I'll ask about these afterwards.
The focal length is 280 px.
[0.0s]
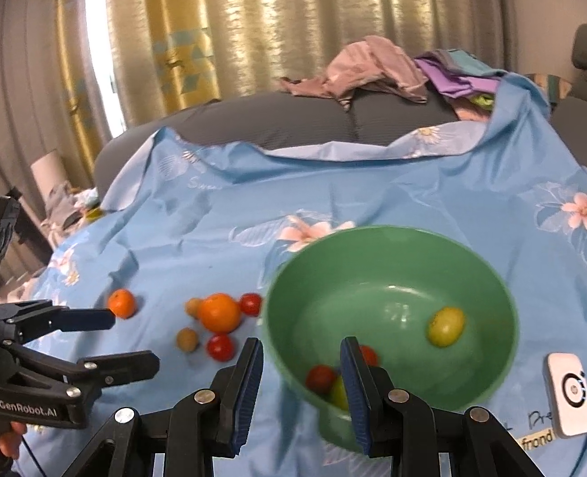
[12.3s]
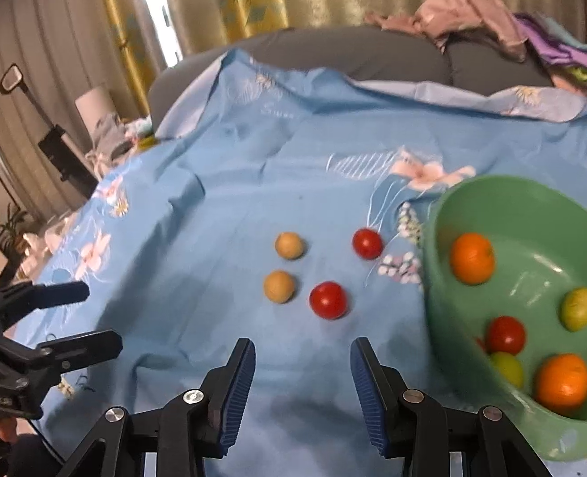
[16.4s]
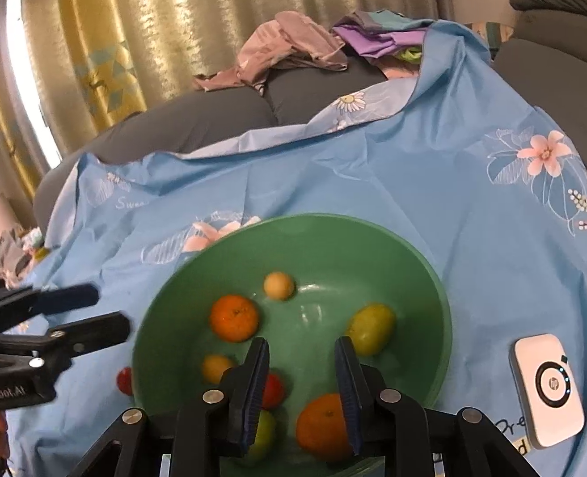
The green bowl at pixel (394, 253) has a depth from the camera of 18.6 centimeters.
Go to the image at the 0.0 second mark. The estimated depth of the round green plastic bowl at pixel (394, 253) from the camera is 27.8 centimeters.
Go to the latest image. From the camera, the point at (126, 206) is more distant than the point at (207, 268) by 35.0 centimeters.
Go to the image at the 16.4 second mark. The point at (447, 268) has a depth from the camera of 25.3 centimeters.
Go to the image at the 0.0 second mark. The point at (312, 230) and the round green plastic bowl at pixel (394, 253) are 14.7 centimeters apart.
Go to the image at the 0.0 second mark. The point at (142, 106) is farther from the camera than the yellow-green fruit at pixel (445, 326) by 73.4 centimeters.
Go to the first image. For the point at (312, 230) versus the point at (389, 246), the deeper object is the point at (312, 230).
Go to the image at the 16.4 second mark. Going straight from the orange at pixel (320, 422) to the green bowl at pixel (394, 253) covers 12.4 centimeters.
